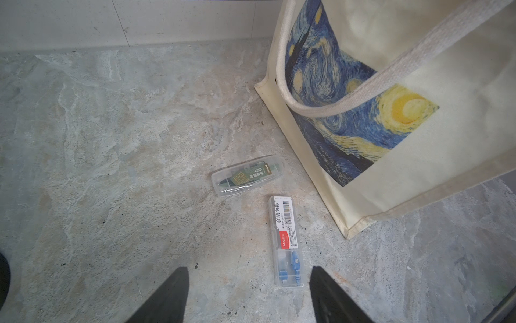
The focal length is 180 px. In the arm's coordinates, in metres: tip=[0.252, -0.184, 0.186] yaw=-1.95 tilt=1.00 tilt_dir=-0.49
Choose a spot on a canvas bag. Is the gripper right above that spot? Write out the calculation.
Canvas bag: at (439, 94)
Spot straight below the gripper: (228, 277)
Error right in the picture ≈ 0.149 m
Error up in the picture ≈ 0.116 m
Picture right, in the arm's axes = (cos(yaw), sin(yaw)) = (cos(-1.95), sin(-1.95)) = (-0.370, -0.929)
Picture up, in the arm's axes = (-sin(yaw), cos(yaw)) = (0.929, -0.370)
Move = error right × picture right + error up × picture up = 0.149 × (-0.370, -0.929) + 0.116 × (0.929, -0.370) = (0.053, -0.181) m
Goal = tip + move = (0.252, -0.184) + (0.053, -0.181) = (0.305, -0.365) m
Distance to move = √(0.053² + (-0.181)²) = 0.189 m
Lined up (within 0.02 m)? 0.189 ≥ 0.02, so no
